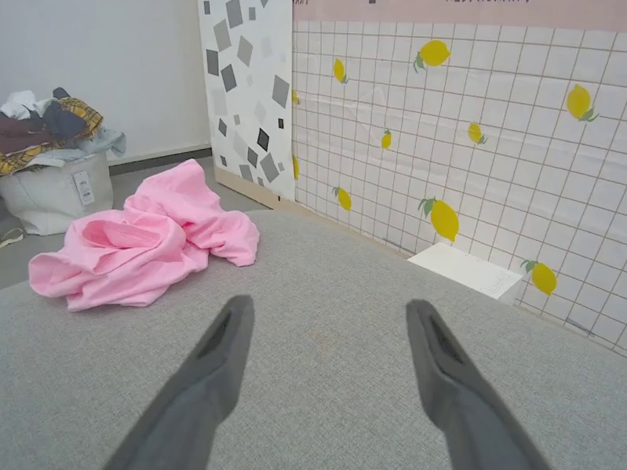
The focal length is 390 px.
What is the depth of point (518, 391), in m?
0.287
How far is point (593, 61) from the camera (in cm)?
63.3
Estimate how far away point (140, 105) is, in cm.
171.8
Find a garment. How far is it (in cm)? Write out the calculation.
Location: (136, 249)
Edge pixels: (36, 293), (223, 210)
Size in the image = √((223 - 36)² + (293 - 210)²) = 205 px
Physical size ≈ 20.2 cm
Distance from the camera = focal length × physical size / size in the image = 390 × 20.2 / 205 = 38.4 cm
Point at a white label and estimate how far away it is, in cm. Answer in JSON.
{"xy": [83, 184], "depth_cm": 126.4}
